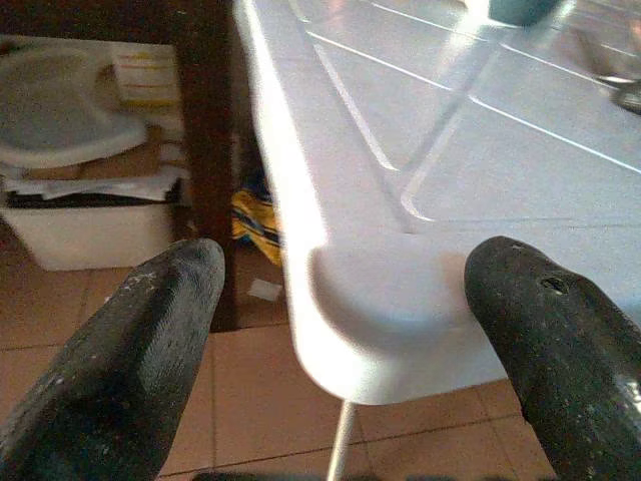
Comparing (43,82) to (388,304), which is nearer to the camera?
(388,304)

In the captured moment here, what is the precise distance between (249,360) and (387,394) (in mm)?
770

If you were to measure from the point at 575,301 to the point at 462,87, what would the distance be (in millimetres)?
181

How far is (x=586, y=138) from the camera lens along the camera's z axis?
19.4cm

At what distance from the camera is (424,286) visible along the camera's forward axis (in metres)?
0.110

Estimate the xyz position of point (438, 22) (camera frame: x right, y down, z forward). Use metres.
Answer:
(0.083, -0.163, 0.302)

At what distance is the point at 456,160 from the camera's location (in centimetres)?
16.2

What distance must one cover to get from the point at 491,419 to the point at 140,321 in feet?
2.993

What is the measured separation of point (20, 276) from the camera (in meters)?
0.904

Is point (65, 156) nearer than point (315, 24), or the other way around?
point (315, 24)

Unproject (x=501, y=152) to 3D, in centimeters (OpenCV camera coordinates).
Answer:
(7.4, -3.7, 17.2)

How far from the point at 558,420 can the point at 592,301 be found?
21mm

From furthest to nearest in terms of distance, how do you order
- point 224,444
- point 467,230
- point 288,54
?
point 224,444, point 288,54, point 467,230

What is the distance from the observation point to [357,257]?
11.6 cm

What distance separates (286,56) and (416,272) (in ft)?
0.538

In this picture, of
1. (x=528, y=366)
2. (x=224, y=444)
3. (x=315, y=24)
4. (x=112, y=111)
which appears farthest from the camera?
(x=112, y=111)

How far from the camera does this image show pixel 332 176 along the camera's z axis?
0.146 m

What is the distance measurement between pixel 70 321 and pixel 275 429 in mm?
494

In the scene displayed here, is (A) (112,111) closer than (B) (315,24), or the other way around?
(B) (315,24)

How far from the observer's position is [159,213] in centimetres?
86.6

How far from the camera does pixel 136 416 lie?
61 millimetres

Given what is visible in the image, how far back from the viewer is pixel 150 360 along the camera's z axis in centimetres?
6.4

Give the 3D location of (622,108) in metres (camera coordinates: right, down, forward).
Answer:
(0.168, -0.075, 0.230)
